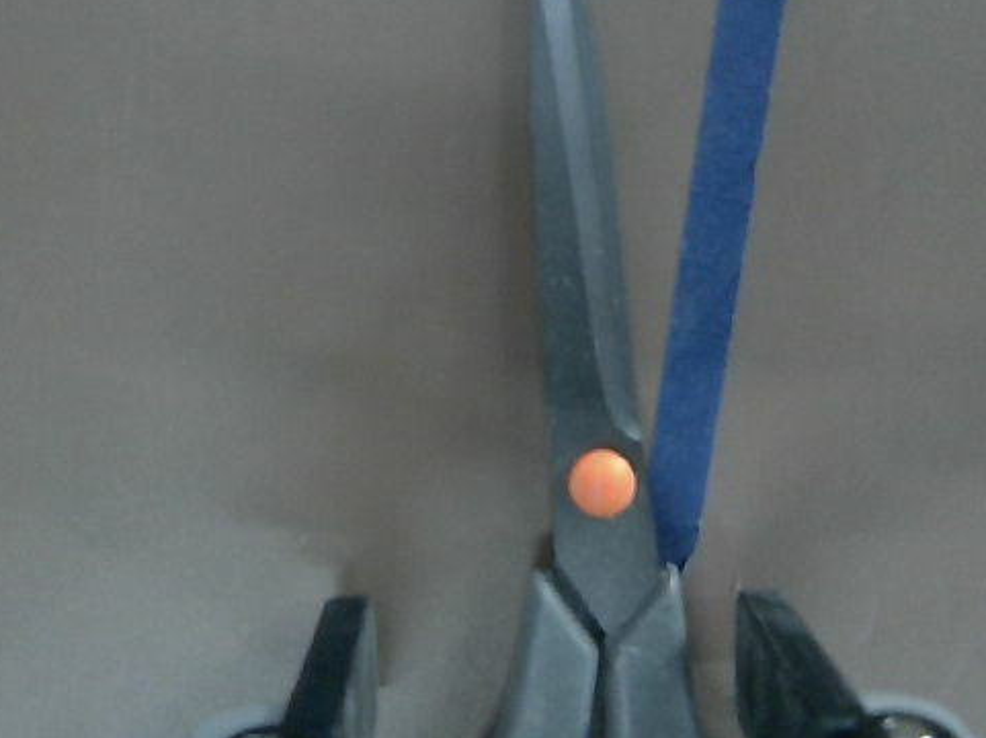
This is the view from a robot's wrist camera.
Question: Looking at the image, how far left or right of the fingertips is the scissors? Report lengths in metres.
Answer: 0.006 metres to the right

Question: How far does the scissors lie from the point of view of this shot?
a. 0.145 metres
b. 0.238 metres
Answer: a

